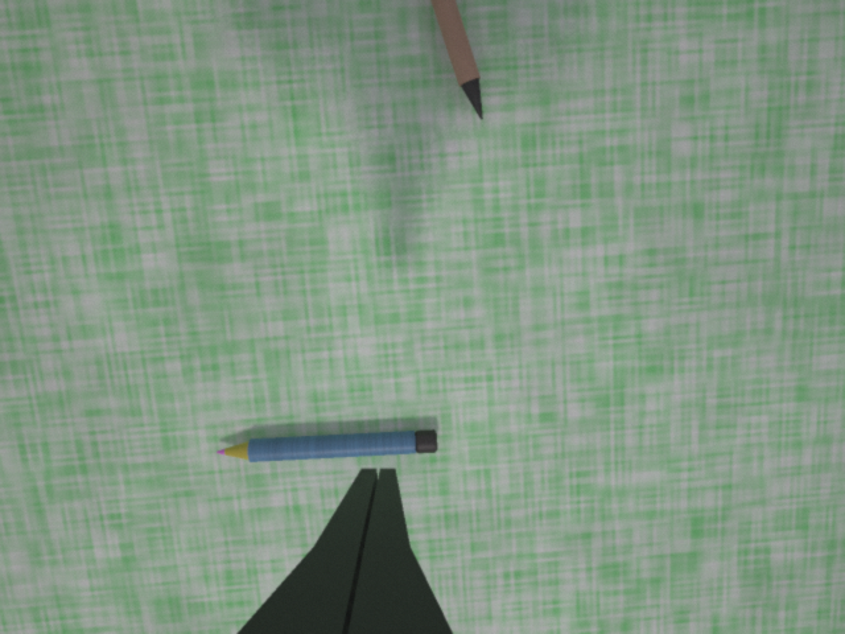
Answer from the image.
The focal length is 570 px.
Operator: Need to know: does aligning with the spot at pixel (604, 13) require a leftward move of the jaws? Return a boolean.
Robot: false
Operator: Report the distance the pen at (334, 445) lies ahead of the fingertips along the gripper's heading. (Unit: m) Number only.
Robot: 0.071
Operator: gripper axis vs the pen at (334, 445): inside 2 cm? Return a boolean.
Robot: false
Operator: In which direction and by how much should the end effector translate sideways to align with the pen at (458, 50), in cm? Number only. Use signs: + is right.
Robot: +2.9
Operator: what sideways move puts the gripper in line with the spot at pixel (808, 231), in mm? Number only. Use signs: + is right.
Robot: +186
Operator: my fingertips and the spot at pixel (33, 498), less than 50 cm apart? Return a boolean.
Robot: true
